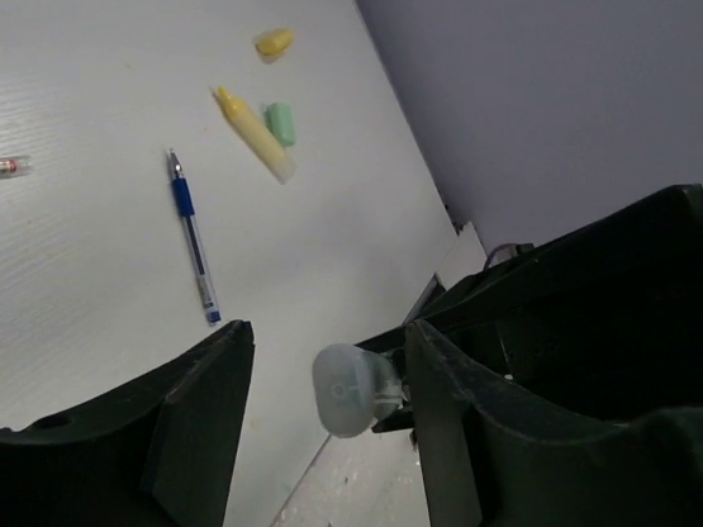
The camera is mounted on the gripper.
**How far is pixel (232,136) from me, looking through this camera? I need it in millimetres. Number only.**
446

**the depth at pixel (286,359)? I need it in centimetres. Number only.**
43.2

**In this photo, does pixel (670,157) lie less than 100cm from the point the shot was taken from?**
yes

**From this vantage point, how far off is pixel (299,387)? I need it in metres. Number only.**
0.435

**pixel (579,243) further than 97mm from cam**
yes

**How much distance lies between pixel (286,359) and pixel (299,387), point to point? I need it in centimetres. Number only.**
2.8

